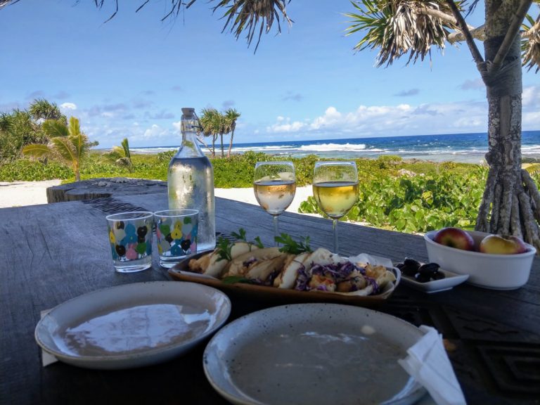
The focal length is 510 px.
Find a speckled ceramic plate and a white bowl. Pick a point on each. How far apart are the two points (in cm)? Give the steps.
Speckled ceramic plate: at (132, 323), depth ≈ 72.9 cm
White bowl: at (483, 263), depth ≈ 85.4 cm
Gap in the image plane ≈ 55.8 cm
Depth gap = 85.4 - 72.9 = 12.5 cm
Total distance = sqrt(gap in the image plane^2 + depth gap^2) = sqrt(55.8^2 + 12.5^2) = 57.2 cm
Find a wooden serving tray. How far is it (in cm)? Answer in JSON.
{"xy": [278, 292], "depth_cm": 76.6}
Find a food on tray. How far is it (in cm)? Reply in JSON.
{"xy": [291, 267], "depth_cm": 78.7}
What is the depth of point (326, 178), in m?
1.042
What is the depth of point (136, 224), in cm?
99.2
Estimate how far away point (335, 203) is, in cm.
103.1
